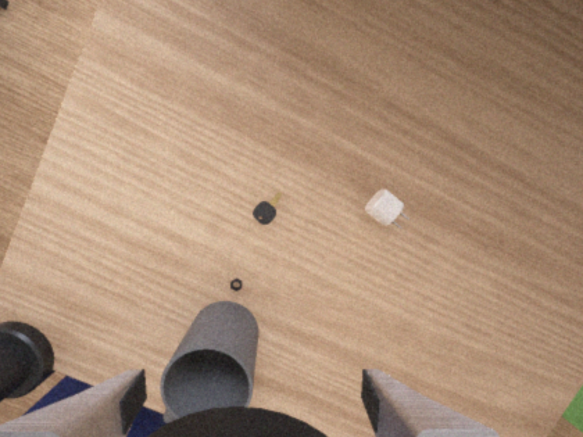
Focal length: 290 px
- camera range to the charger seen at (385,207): 0.321 m
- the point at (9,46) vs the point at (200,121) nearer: the point at (200,121)
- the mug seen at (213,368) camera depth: 0.340 m
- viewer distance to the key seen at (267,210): 0.338 m
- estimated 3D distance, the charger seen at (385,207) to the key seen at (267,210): 0.130 m
